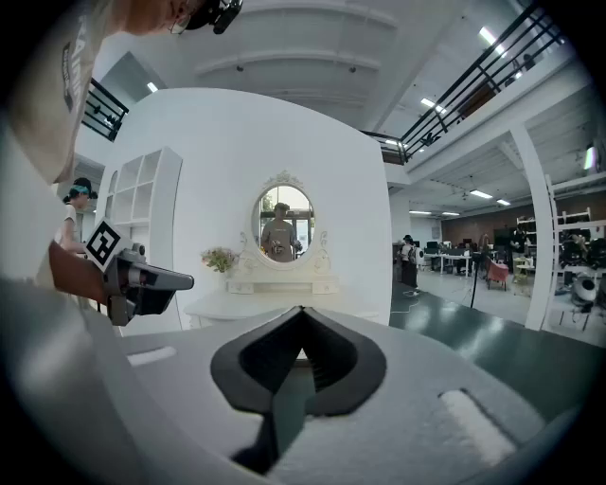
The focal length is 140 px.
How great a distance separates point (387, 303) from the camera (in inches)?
41.75

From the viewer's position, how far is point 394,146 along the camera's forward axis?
2947 millimetres

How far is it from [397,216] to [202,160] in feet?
15.62

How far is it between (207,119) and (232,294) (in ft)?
5.46

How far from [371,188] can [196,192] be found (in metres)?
1.48

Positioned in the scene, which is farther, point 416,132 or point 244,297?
point 416,132

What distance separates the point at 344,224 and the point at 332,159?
53.8 cm

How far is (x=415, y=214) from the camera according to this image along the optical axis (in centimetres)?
428.5

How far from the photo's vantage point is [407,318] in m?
1.61

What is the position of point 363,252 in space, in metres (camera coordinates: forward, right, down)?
(1.048, 0.464, 0.100)

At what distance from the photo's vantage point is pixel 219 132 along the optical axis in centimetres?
103.3

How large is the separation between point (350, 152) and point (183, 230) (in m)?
1.59

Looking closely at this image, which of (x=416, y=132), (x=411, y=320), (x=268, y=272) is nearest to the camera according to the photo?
(x=268, y=272)

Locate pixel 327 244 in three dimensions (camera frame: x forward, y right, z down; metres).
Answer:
(1.013, 0.175, 0.039)

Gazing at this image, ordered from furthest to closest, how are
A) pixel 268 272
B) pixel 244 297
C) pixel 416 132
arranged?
pixel 416 132
pixel 268 272
pixel 244 297

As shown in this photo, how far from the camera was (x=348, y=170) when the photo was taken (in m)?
1.07

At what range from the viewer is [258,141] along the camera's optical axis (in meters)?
1.03

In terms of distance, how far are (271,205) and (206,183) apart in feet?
1.99

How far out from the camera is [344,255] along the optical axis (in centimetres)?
102.6

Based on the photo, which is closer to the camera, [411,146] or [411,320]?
[411,320]

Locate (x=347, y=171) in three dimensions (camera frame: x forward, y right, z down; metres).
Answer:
(1.069, 0.359, -0.546)

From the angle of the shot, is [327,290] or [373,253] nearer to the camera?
[327,290]

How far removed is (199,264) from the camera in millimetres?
984
